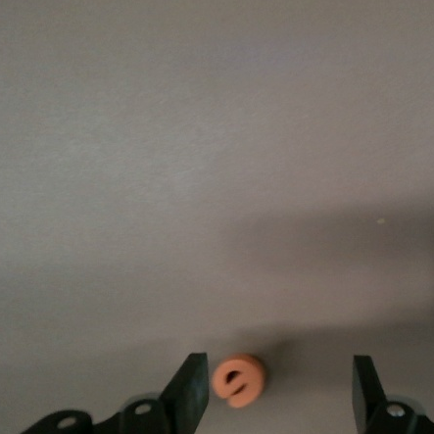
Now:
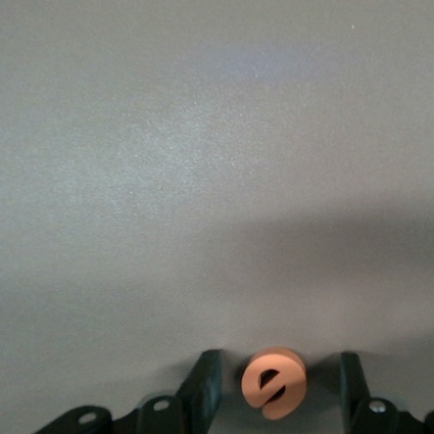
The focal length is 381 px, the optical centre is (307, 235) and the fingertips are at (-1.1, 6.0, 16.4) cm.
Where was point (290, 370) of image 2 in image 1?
[251, 372]
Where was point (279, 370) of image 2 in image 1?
[242, 371]
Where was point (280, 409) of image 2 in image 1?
[242, 400]
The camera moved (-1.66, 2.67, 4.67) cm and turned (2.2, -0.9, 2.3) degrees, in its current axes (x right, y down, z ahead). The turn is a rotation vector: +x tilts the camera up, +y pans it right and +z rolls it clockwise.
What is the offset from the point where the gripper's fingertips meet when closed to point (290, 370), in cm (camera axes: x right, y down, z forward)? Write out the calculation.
Same point in image 1: (251, 372)
Lens distortion: small
Corrected for the turn = (251, 372) rotated by (-2.2, 0.9, -2.3) degrees = (262, 391)
Parallax in x = 262 - 290 = -28 px
Pixels from centre = 262 - 307 = -45 px
Depth = (focal length * move right - pixels from centre * move ahead) / parallax = (381 * (-1.66) - (-45) * 4.67) / (-28) = (-632.46 - (-210.15)) / (-28) = -422.31 / (-28) = 15.1 cm
Right of the camera = (x - centre x) * depth / focal length = (290 - 307) * 15.1 / 381 = -0.7 cm
Down from the camera = (y - centre y) * depth / focal length = (370 - 235) * 15.1 / 381 = 5.4 cm
From the fingertips = (right, down, depth) - fingertips = (-0.7, 5.4, 15.1) - (-1.1, 6.0, 16.4) = (0.4, -0.6, -1.3) cm
Between the fingers? yes
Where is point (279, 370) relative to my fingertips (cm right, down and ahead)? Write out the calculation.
Same point in image 1: (242, 371)
Lens distortion: small
Corrected for the turn = (242, 371) rotated by (-2.2, 0.9, -2.3) degrees = (253, 390)
Parallax in x = 253 - 279 = -26 px
Pixels from centre = 253 - 307 = -54 px
Depth = (focal length * move right - pixels from centre * move ahead) / parallax = (381 * (-1.66) - (-54) * 4.67) / (-26) = (-632.46 - (-252.18)) / (-26) = -380.28 / (-26) = 14.6 cm
Right of the camera = (x - centre x) * depth / focal length = (279 - 307) * 14.6 / 381 = -1.1 cm
Down from the camera = (y - centre y) * depth / focal length = (370 - 235) * 14.6 / 381 = 5.2 cm
From the fingertips = (right, down, depth) - fingertips = (-1.1, 5.2, 14.6) - (-1.1, 6.0, 16.4) = (0.0, -0.8, -1.8) cm
Between the fingers? yes
